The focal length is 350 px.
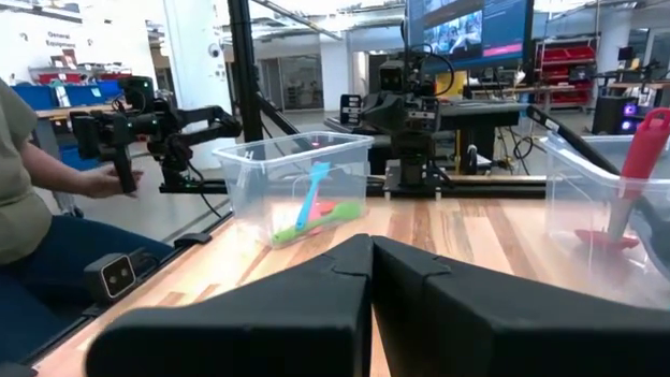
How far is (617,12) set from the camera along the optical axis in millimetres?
4482

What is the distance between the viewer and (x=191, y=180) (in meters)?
0.93

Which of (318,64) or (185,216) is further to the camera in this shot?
(318,64)

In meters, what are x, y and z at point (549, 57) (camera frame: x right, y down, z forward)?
(3.038, -1.858, 4.902)

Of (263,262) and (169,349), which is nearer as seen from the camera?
(169,349)

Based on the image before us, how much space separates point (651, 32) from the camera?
4.34 m

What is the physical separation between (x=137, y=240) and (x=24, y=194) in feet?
0.76

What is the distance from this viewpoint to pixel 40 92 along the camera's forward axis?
2.94m

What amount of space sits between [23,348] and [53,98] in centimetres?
338.9

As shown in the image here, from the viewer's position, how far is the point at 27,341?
52.2 cm

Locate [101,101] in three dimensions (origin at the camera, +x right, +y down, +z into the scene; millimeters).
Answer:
(-2315, -862, 3434)

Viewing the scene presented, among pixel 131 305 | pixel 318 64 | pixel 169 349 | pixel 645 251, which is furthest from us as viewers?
pixel 318 64

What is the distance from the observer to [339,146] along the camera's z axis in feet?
1.92

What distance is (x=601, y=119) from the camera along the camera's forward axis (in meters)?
4.55

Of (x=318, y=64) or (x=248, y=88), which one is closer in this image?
(x=248, y=88)

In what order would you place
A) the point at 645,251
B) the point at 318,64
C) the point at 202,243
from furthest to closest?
1. the point at 318,64
2. the point at 202,243
3. the point at 645,251

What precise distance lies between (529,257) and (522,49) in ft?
2.10

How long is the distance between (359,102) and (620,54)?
558.9cm

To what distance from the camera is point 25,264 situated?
2.313 ft

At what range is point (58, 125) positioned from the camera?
3.12 meters

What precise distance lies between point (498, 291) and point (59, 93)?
399.6 centimetres

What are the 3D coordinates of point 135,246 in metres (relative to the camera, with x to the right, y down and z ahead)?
(-0.457, 0.133, 0.796)
